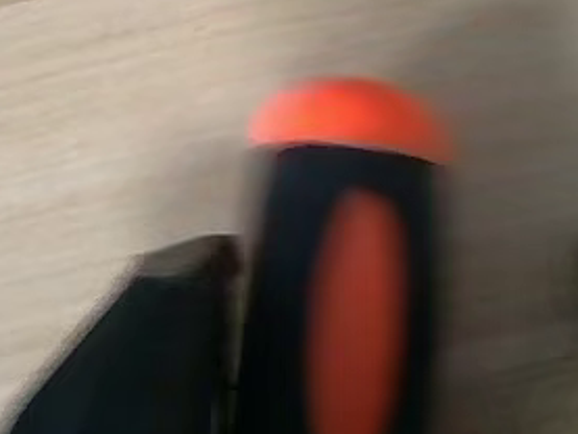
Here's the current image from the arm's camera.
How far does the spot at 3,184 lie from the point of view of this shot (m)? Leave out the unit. 0.129
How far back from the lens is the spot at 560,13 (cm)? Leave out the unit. 12.3
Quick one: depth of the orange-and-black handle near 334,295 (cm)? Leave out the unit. 9.3
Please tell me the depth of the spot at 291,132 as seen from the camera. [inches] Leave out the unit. 4.0
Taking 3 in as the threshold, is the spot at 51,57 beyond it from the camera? Yes
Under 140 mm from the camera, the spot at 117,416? Yes
